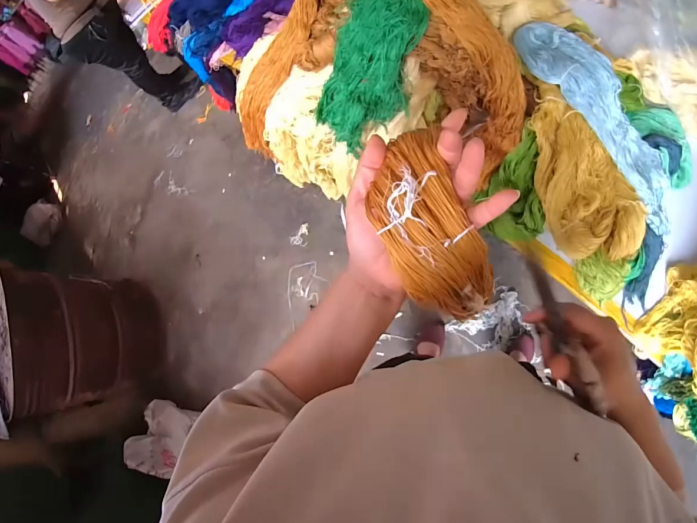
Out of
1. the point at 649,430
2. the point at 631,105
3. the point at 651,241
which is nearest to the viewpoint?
the point at 649,430

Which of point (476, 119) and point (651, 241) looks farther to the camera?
point (476, 119)

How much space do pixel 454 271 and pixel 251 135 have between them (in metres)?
0.713

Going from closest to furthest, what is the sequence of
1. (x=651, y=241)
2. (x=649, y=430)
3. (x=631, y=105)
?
1. (x=649, y=430)
2. (x=651, y=241)
3. (x=631, y=105)

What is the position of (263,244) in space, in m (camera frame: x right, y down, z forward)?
(-0.374, -0.075, 1.563)

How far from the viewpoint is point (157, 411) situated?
4.508 ft

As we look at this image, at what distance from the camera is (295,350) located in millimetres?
341

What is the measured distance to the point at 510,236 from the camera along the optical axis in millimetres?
662

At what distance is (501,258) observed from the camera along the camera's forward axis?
4.146 feet

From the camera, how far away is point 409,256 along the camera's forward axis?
272mm

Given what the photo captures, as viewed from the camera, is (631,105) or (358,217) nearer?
(358,217)

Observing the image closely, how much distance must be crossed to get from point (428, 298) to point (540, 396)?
12.4 centimetres

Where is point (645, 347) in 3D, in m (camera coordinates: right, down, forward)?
(0.616, 0.180, 0.559)

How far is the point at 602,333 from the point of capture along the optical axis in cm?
24.9

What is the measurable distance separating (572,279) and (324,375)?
0.555 meters

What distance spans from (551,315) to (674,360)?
1.971 feet

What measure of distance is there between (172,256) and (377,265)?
1.631m

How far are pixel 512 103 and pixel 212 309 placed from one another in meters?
1.444

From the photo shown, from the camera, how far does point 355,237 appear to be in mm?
309

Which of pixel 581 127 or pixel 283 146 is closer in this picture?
pixel 581 127

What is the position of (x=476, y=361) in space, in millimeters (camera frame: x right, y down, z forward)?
(106, 84, 283)

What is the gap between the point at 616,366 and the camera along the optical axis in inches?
9.54

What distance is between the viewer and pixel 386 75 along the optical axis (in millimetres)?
539
